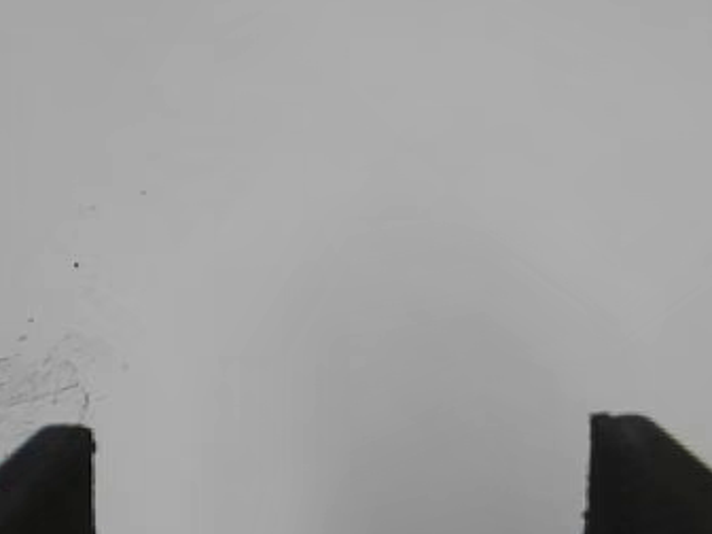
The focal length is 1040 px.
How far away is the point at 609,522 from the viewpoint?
0.109m

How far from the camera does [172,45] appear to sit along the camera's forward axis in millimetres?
502

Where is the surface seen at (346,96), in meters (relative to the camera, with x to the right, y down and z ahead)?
(-0.004, -0.078, 0.478)

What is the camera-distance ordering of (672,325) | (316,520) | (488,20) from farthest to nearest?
(488,20), (672,325), (316,520)

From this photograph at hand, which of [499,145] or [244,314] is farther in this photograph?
[499,145]

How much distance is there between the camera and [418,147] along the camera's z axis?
0.458 m

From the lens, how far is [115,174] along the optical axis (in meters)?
0.453

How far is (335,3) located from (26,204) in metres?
0.181

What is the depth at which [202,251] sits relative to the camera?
1.401ft

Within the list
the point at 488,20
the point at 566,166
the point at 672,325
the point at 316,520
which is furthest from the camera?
the point at 488,20

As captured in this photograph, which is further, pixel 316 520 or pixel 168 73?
pixel 168 73

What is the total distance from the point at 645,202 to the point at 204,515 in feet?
0.724

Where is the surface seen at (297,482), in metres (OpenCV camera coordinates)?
(-0.020, 0.076, 0.364)

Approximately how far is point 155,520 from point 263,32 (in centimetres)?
25.0

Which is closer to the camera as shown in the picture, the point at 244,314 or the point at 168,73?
the point at 244,314

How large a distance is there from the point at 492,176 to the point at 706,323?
10.8cm

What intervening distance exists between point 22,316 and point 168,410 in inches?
2.98

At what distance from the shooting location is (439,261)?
1.376 ft

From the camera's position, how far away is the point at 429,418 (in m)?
0.377

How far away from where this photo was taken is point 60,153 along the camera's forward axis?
462mm

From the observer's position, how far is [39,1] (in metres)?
0.524

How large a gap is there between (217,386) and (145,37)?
0.662 ft

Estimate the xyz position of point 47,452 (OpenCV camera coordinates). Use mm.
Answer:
(-32, 19, 107)
